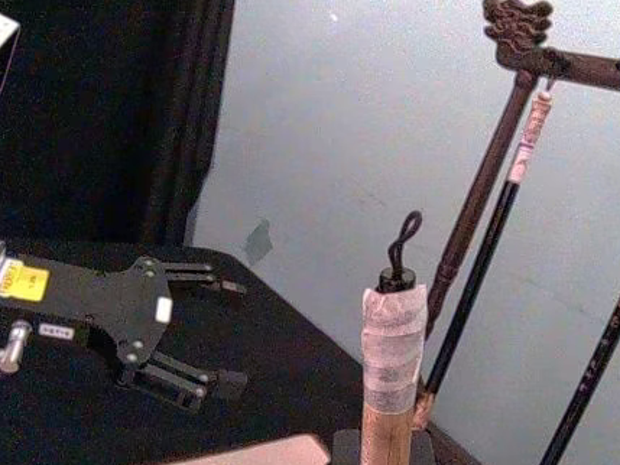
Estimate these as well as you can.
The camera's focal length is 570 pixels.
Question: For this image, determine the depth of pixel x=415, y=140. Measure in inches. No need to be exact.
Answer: approximately 24 inches

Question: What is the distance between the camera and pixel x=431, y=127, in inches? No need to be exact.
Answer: approximately 24 inches

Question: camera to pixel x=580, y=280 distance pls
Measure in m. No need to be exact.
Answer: approximately 0.46 metres

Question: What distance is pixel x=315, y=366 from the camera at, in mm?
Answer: approximately 619 millimetres

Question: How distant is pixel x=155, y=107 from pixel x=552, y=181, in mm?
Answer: approximately 672 millimetres

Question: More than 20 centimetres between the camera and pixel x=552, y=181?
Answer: yes

